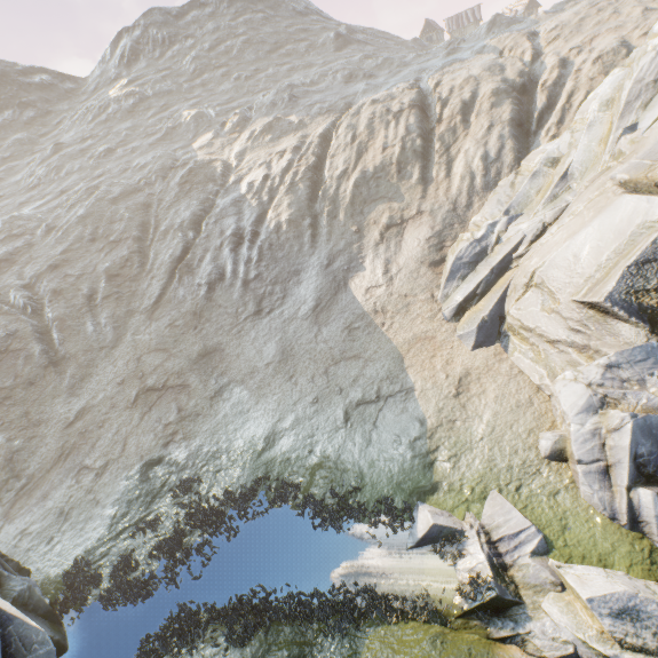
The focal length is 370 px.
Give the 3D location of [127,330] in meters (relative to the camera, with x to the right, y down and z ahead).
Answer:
(-14.46, 0.09, 26.10)

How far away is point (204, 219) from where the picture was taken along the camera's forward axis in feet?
110

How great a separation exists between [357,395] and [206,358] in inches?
423

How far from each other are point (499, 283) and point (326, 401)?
32.6 feet

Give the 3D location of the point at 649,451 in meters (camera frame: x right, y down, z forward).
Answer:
(8.35, 3.19, 9.64)

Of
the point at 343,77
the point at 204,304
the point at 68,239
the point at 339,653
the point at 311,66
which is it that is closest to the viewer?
the point at 339,653

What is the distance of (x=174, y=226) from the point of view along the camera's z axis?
3314cm

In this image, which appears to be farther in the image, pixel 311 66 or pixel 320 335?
pixel 311 66

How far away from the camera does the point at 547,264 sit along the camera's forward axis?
15.1 meters

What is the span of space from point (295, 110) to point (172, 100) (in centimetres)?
3265

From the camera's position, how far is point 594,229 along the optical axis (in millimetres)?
13825

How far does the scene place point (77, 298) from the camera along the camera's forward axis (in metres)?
28.6

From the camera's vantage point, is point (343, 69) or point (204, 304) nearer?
point (204, 304)

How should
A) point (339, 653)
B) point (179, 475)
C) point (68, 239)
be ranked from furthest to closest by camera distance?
point (68, 239) → point (179, 475) → point (339, 653)

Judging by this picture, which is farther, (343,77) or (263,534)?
(343,77)

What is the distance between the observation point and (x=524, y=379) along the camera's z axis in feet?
46.6

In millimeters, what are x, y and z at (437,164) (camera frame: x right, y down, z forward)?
(7772, -11799, 26347)

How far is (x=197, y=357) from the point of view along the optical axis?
23.0 m

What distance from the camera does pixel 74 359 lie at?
24581mm

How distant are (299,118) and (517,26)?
28547 mm

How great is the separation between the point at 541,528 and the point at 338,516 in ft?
20.3

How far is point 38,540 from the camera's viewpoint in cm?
1595

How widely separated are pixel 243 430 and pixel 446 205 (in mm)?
18562
